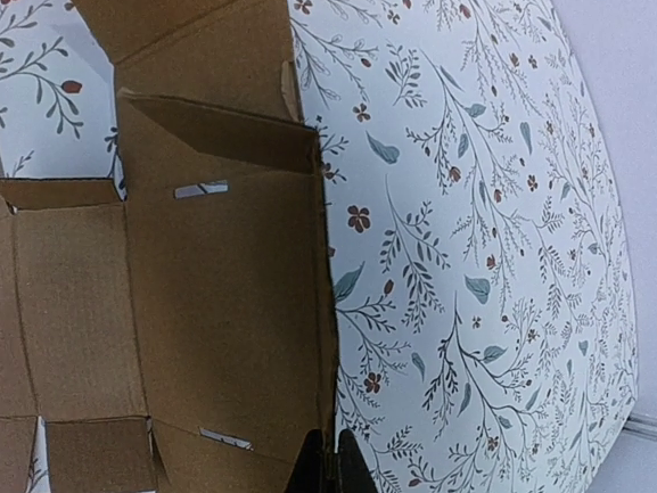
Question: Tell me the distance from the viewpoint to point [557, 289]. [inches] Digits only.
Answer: 13.7

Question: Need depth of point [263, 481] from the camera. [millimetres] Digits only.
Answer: 134

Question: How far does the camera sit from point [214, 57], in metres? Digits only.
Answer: 0.125

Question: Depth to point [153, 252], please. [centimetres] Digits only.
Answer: 15.1

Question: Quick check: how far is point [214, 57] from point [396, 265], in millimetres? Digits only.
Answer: 170

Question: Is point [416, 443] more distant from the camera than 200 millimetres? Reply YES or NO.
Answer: YES

